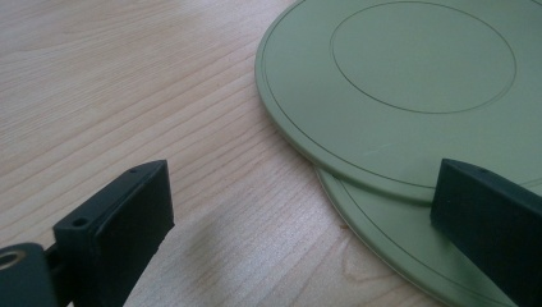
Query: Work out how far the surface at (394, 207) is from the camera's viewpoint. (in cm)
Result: It's 9.9 centimeters away.
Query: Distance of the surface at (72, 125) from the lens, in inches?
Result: About 6.0 inches from the camera.
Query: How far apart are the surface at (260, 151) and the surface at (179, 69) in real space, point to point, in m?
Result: Roughly 0.079 meters.
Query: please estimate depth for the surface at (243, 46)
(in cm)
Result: Around 17.6 centimeters.
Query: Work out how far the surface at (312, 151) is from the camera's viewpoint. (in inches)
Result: Close to 4.5 inches.
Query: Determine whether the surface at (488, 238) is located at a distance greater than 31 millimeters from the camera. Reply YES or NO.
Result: YES
